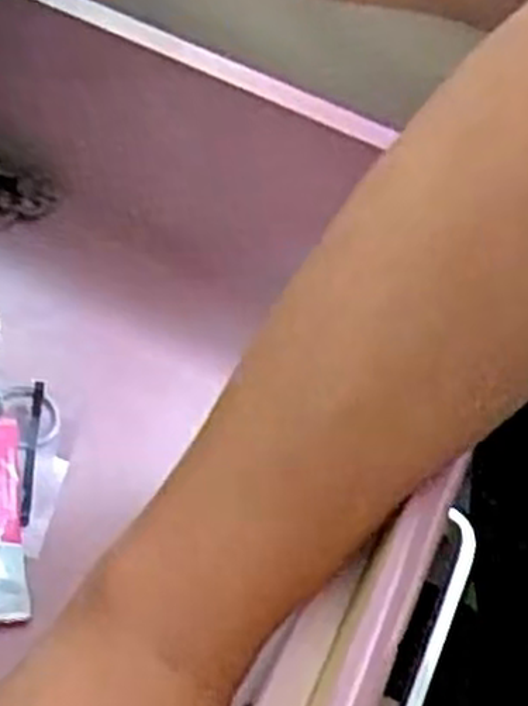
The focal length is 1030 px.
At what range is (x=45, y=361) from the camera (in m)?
0.436

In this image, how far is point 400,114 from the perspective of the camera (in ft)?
1.561

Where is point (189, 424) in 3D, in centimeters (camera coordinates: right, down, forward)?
(-3.2, 3.0, 43.4)

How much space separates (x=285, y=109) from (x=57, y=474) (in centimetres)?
16.8

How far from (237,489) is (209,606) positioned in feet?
0.115

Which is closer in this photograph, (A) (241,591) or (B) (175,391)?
(A) (241,591)

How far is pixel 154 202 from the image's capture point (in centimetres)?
45.9

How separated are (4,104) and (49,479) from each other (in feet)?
0.571

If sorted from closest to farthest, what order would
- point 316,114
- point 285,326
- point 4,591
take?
point 285,326 < point 4,591 < point 316,114

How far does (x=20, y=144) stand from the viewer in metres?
0.471

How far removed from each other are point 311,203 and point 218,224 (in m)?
0.046

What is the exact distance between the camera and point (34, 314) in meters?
0.449

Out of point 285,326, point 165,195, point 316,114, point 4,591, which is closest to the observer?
point 285,326

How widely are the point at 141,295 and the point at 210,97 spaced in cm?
9.6

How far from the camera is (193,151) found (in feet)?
1.428

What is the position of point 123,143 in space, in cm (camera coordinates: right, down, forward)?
(-6.1, -9.0, 44.7)

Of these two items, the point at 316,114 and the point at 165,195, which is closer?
the point at 316,114

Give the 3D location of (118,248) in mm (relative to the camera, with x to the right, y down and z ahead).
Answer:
(-67, -48, 474)

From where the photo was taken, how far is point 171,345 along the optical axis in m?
0.454

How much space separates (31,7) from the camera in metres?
0.422

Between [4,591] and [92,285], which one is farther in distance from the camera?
[92,285]

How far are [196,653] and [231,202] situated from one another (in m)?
0.219

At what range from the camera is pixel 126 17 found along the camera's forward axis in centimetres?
41.8
